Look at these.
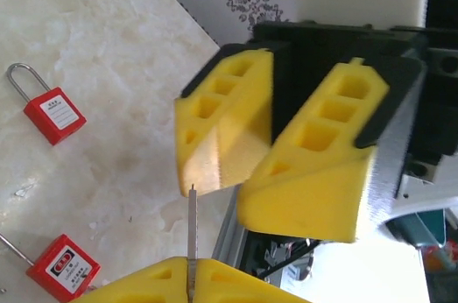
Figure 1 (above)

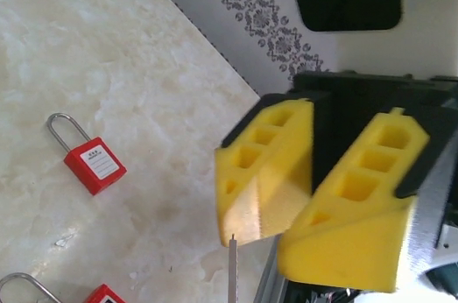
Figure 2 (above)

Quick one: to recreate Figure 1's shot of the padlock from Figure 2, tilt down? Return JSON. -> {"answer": "yes"}
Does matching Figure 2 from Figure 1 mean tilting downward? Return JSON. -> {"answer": "no"}
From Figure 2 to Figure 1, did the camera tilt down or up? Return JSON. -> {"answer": "down"}
